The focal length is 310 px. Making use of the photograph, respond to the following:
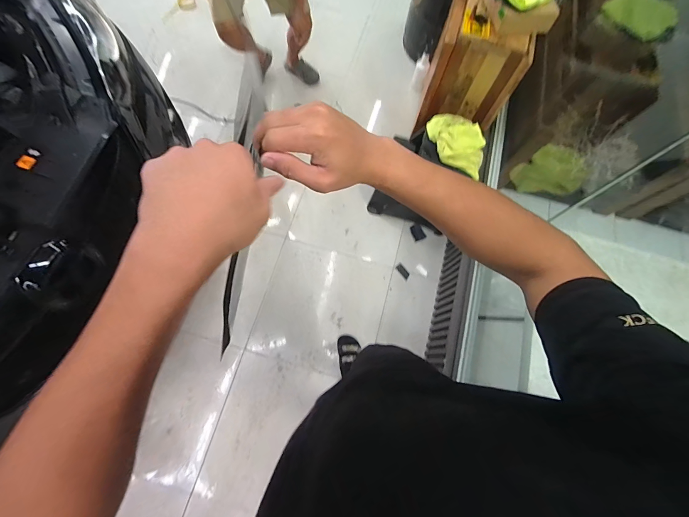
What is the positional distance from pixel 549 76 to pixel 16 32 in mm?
2008

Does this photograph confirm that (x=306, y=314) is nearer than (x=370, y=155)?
No

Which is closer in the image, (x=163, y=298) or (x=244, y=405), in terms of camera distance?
(x=163, y=298)

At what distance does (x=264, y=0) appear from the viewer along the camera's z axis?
58.85 inches

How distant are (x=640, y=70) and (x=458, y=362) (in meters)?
1.301

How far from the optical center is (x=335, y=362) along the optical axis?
1.450 meters

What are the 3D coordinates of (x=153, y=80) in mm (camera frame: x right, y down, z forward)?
(-727, -676, 1166)

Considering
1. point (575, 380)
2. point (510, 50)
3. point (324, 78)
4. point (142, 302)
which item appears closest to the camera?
point (142, 302)

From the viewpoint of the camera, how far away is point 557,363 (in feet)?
0.919

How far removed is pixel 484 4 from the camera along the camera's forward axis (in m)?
1.186

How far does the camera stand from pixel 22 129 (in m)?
0.800

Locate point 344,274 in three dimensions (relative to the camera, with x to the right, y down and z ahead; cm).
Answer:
(-0.1, 8.0, 157.0)

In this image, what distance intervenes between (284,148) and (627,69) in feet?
5.179

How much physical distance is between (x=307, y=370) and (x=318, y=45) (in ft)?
6.412

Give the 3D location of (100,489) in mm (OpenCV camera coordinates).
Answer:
(-159, 151, 200)

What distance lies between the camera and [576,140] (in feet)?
4.954

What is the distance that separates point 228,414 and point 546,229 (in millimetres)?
1480

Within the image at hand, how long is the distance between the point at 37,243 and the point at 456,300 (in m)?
1.368

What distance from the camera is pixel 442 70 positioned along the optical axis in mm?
1358

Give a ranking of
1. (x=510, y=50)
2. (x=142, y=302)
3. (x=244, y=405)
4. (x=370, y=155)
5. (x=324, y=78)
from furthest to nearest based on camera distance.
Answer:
(x=324, y=78), (x=244, y=405), (x=510, y=50), (x=370, y=155), (x=142, y=302)

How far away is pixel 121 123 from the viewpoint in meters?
0.919

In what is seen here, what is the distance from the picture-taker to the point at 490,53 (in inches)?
46.76

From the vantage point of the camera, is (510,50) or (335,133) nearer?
(335,133)
